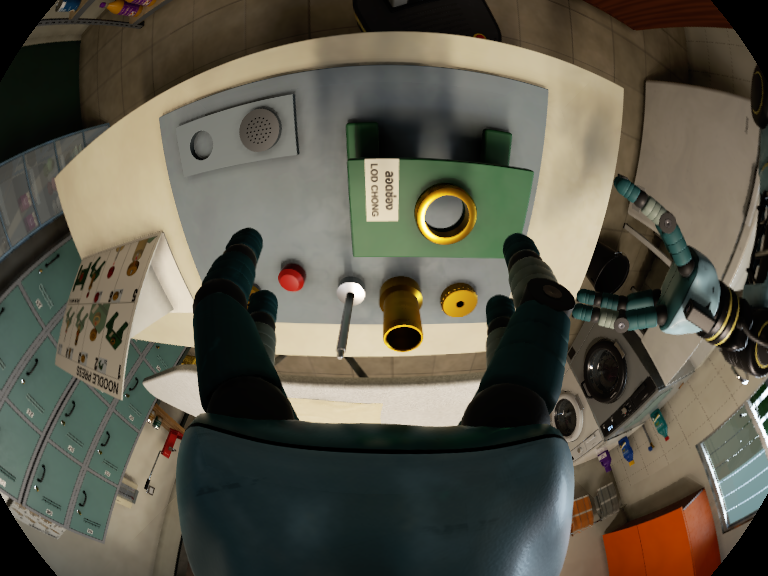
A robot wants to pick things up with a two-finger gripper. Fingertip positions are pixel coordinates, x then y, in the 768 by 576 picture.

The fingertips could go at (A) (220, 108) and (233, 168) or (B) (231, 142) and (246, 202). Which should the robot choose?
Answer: A

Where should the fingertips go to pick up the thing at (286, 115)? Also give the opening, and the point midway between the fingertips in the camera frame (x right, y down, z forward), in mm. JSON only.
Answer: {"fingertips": [[228, 105], [236, 168]], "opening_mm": 90, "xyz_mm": [-202, -200, 267]}

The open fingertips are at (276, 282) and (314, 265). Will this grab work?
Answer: Yes

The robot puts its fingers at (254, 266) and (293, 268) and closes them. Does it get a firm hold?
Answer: No

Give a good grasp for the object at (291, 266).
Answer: [[277, 264], [311, 283]]

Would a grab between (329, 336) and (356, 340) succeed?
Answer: Yes

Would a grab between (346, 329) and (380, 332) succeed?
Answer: No

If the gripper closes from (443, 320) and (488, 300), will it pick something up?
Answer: No

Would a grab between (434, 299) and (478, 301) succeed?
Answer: Yes

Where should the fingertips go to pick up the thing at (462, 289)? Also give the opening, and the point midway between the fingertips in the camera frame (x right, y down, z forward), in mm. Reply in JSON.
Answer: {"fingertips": [[448, 317], [473, 278]], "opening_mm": 86, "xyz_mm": [126, 18, 419]}

